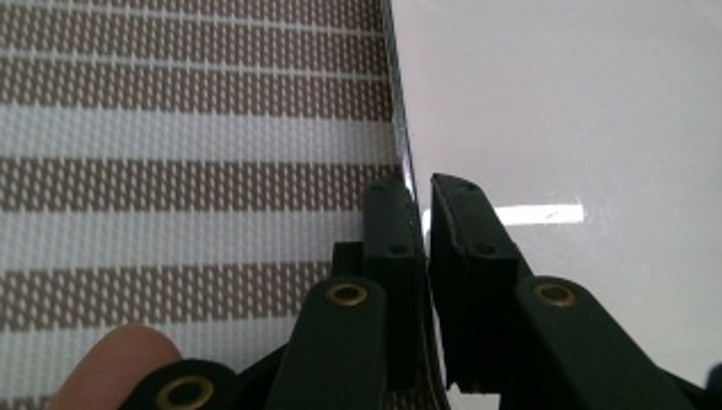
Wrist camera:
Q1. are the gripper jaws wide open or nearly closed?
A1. nearly closed, small gap

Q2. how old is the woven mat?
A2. can't tell from the photo

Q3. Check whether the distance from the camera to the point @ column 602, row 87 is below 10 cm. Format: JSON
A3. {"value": false}

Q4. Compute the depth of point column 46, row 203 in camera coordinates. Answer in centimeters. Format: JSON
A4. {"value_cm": 10.0}

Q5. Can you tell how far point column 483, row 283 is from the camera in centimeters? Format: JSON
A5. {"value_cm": 7.4}

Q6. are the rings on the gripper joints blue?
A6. no, they're brass/gold coloured

